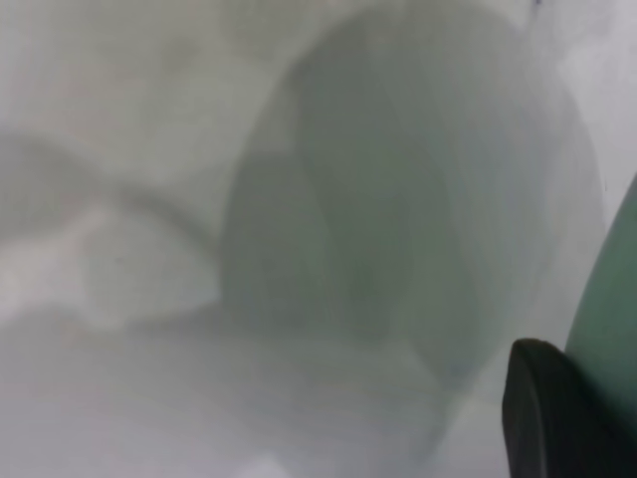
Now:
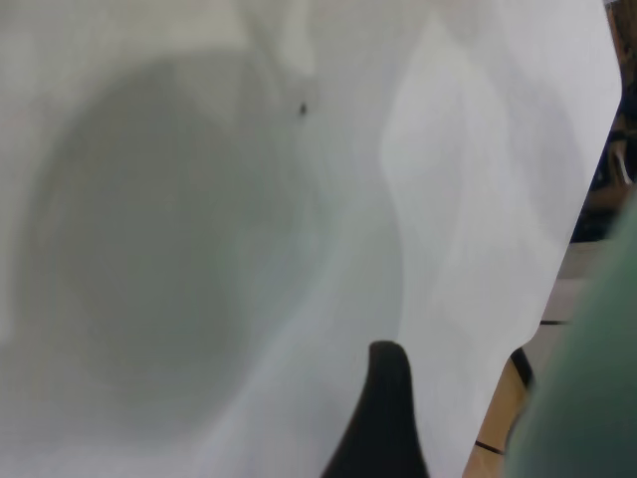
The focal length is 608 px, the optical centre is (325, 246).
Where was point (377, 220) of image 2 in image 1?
[600, 132]
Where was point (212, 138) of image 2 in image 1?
[441, 32]
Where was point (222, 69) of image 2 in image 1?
out of view
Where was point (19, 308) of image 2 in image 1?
[267, 196]
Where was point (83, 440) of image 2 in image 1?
[316, 329]
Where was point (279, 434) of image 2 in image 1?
[487, 349]
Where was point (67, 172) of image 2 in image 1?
[309, 63]
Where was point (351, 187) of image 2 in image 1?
[576, 93]
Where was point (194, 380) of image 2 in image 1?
[412, 285]
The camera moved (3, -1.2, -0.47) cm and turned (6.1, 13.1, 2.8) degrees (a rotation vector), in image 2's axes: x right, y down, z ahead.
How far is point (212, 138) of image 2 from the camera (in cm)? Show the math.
Match in image 1: (441, 32)
Lens distortion: small
With the camera's turn undone = (441, 32) rotated by (-6.1, -13.1, -2.8) degrees = (291, 103)
Shift in x = 291 - 212 = 79 px
Pixels from centre = 291 - 325 = -34 px
Depth = (focal length * move right - pixels from centre * move ahead) / shift = (608 * 3 - (-34) * (-0.47)) / 79 = (1824 - 15.98) / 79 = 1808.02 / 79 = 22.9 cm
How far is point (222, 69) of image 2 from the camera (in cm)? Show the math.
Match in image 1: out of view, so can't triangulate
Depth by eye ≈ 24.2 cm
